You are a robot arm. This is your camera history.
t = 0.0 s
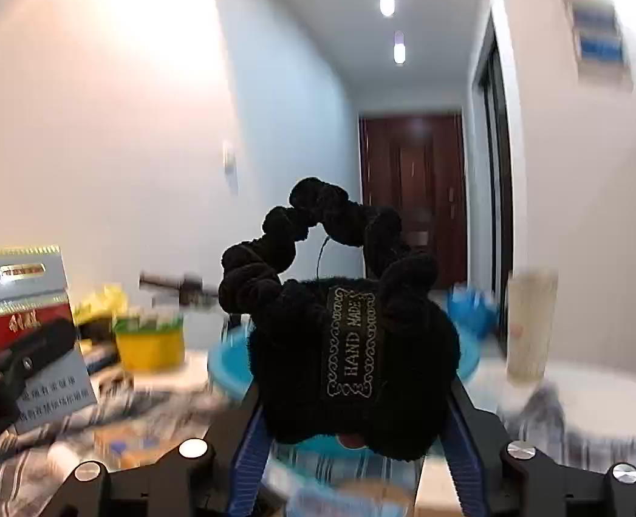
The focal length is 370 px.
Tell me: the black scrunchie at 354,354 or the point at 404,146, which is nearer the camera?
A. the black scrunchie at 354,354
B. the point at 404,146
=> A
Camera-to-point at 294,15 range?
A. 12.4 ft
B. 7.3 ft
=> B
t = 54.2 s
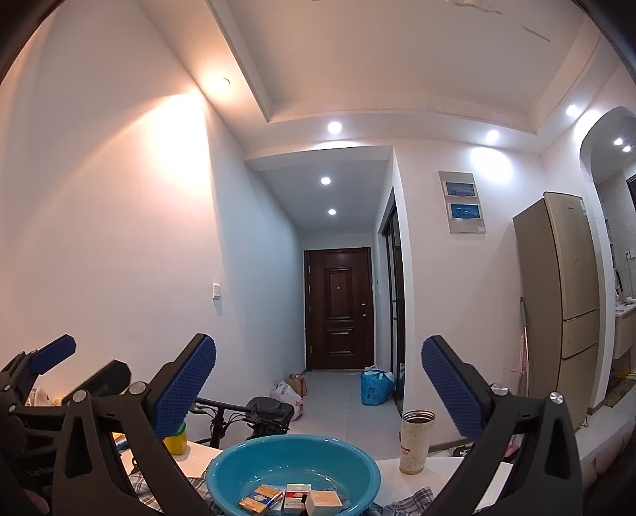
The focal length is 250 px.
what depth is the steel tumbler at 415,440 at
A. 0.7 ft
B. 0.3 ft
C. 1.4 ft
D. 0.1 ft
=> C
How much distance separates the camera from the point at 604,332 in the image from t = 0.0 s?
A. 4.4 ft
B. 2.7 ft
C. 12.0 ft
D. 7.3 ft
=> A
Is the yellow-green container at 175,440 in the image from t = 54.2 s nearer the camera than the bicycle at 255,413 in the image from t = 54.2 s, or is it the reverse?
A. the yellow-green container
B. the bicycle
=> A
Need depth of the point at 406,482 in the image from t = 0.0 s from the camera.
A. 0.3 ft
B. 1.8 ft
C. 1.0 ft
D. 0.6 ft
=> C
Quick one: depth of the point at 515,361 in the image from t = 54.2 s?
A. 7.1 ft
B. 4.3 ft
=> B
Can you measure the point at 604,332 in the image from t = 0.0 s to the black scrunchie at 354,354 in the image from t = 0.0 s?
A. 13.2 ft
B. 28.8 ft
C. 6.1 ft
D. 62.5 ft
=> C
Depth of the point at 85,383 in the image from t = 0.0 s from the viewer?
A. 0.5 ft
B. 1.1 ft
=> A
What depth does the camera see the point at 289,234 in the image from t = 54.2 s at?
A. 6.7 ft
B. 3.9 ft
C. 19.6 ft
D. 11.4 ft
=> D
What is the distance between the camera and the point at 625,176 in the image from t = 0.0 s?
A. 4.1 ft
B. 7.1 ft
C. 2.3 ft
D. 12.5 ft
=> A
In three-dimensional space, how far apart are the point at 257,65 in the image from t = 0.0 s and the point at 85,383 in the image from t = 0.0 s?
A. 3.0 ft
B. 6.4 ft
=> B
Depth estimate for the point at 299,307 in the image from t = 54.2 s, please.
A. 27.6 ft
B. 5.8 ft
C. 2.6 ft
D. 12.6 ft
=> D
